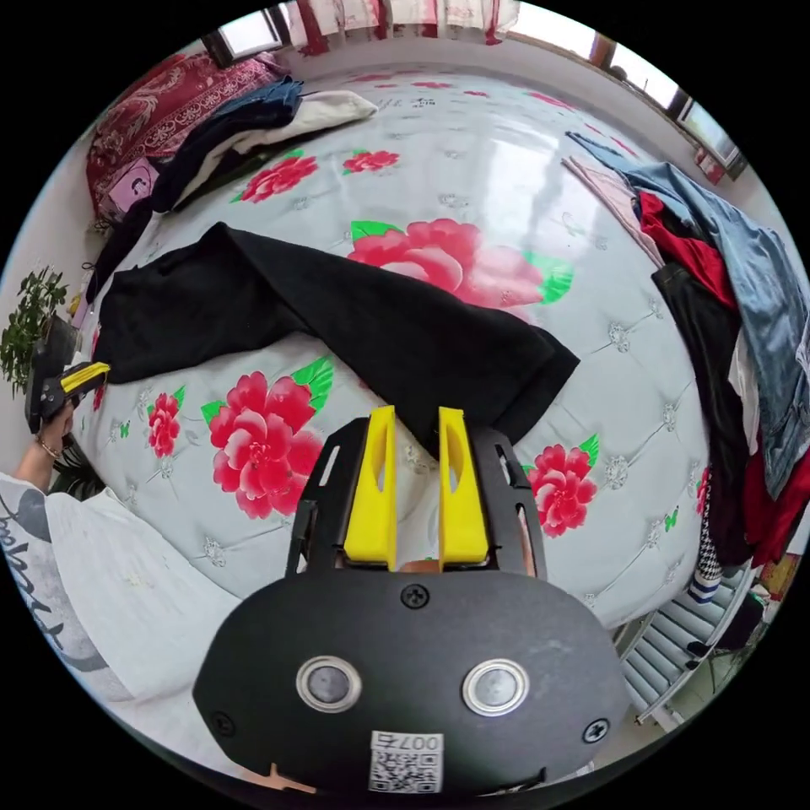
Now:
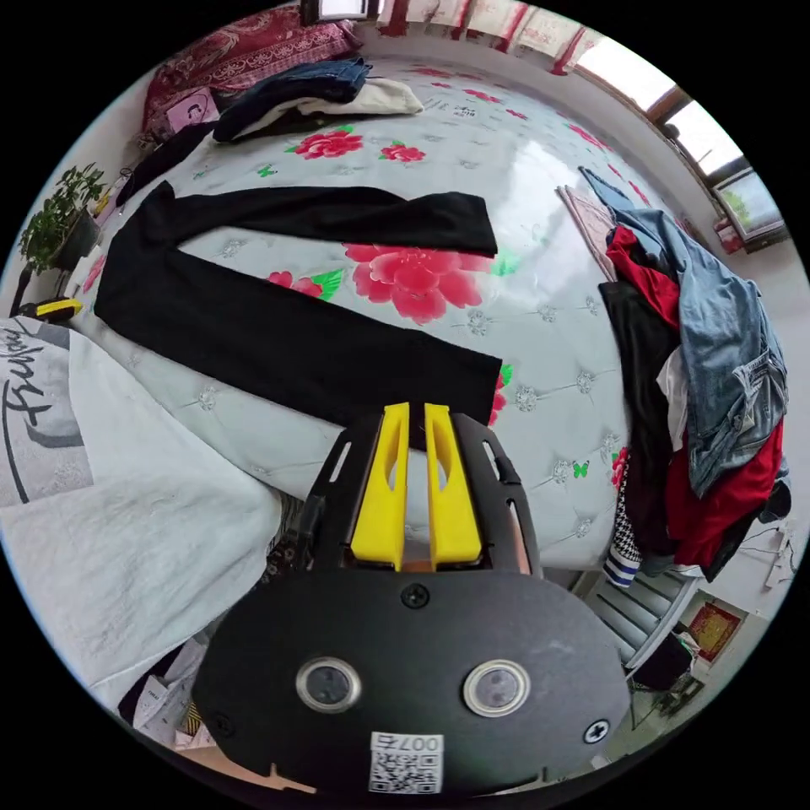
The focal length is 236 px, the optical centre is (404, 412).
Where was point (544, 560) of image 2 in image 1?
[633, 617]
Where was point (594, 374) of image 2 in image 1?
[676, 400]
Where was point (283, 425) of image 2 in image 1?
hidden
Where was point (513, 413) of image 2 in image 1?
[605, 495]
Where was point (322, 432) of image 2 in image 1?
hidden
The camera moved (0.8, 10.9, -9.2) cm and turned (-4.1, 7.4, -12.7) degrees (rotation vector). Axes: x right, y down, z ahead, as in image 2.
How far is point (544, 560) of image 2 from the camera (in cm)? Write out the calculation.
In image 1: (633, 617)
Lens distortion: too large to triangulate
Estimated depth ≈ 31.0 cm
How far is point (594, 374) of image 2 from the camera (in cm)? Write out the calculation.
In image 1: (676, 400)
Lens distortion: too large to triangulate
Estimated depth ≈ 32.1 cm
